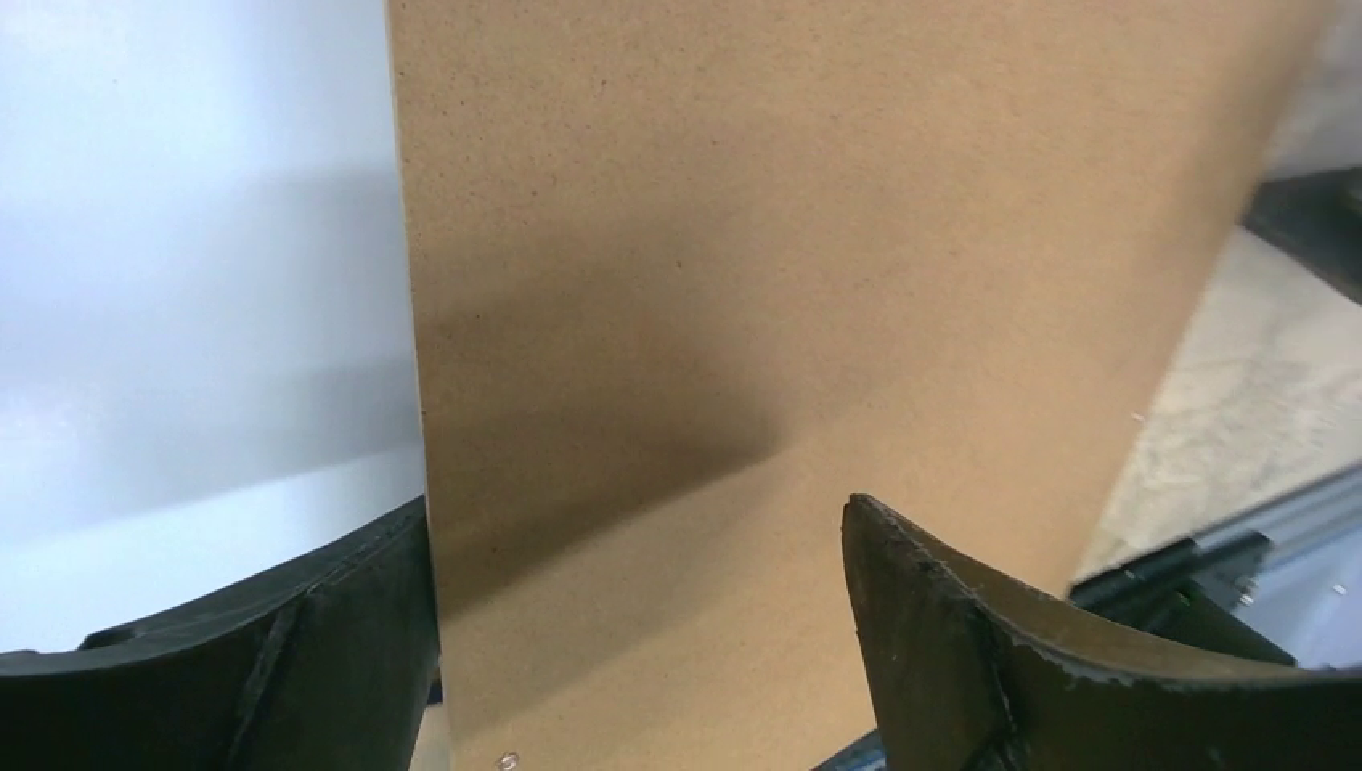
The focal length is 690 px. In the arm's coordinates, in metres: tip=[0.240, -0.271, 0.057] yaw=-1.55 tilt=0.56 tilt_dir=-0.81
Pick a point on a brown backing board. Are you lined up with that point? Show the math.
Brown backing board: pixel (815, 233)
Going straight down, the gripper lands at: (647, 494)
Gap right in the image ~ 0.039 m
Gap up in the image ~ 0.053 m
Image right, in the arm's axes = (cos(yaw), sin(yaw)) = (cos(-1.55), sin(-1.55)) = (0.021, -1.000)
Image up, in the arm's axes = (-sin(yaw), cos(yaw)) = (1.000, 0.021)
Move = gap right * image right + gap up * image up = 0.039 * (0.021, -1.000) + 0.053 * (1.000, 0.021) = (0.054, -0.038) m
Goal = tip + move = (0.240, -0.271) + (0.054, -0.038) = (0.294, -0.309) m
Length of the move = sqrt(0.054**2 + (-0.038)**2) = 0.066 m
Lined up (within 0.02 m)? 0.066 >= 0.02, so no
